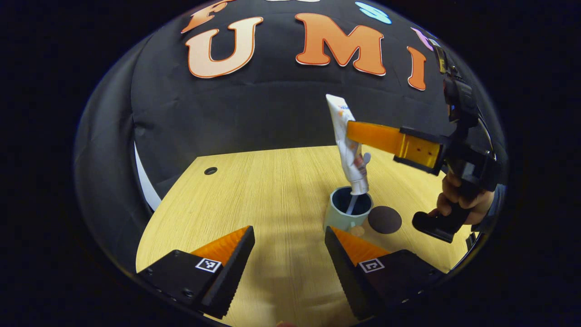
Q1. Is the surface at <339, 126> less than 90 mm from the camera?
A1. no

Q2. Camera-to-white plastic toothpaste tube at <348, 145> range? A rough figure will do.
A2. approx. 207 mm

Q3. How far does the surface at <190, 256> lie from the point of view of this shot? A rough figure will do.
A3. approx. 64 mm

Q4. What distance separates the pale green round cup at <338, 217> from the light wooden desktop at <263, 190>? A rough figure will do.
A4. approx. 253 mm

